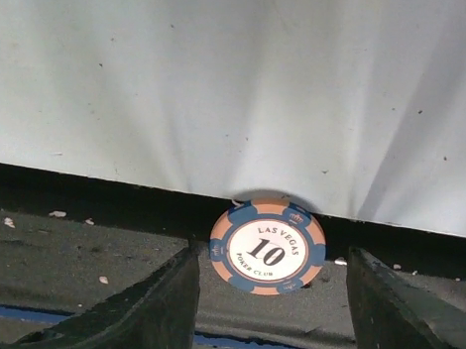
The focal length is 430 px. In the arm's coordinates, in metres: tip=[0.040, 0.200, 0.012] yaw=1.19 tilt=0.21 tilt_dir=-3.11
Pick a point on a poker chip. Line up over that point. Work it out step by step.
Poker chip: pixel (266, 238)
Going straight down, the gripper lands at: (272, 256)
Gap right in the picture: about -0.002 m
Gap up in the picture: about 0.010 m
Picture right, in the arm's axes = (cos(yaw), sin(yaw)) = (cos(1.19), sin(1.19)) = (0.372, 0.928)
Picture up, in the arm's axes = (-sin(yaw), cos(yaw)) = (-0.928, 0.372)
Move = gap right * picture right + gap up * picture up = -0.002 * (0.372, 0.928) + 0.010 * (-0.928, 0.372) = (-0.010, 0.002) m
Target = tip + move = (0.040, 0.200) + (-0.010, 0.002) = (0.030, 0.202) m
Distance to move = sqrt((-0.010)^2 + 0.002^2) = 0.010 m
Lined up before the move (within 0.02 m)? 0.010 < 0.02, so yes
